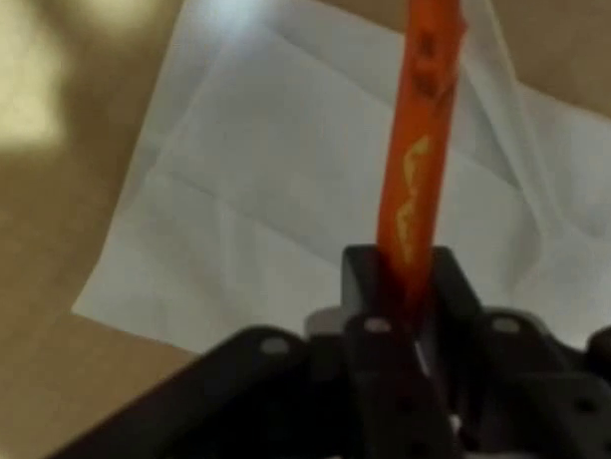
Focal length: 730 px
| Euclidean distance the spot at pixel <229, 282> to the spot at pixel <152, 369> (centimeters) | 3.8 |
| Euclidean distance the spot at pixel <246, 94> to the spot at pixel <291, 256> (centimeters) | 4.8 |
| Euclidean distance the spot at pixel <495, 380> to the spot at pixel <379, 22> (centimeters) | 9.2 |
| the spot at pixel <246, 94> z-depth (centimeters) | 17.7 |
